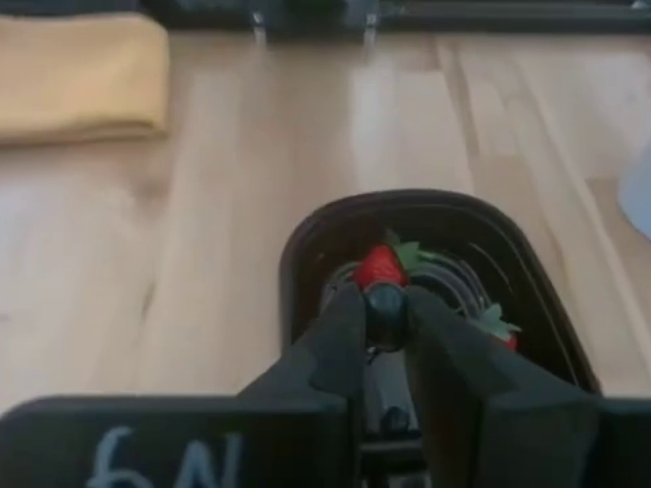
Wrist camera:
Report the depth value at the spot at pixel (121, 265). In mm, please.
299 millimeters
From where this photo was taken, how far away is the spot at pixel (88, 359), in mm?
267 millimeters
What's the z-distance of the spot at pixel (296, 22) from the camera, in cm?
42.0 centimeters
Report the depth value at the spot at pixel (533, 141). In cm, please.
37.4 centimeters
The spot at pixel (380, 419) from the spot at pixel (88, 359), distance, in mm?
178 millimeters
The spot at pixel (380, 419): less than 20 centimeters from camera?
no
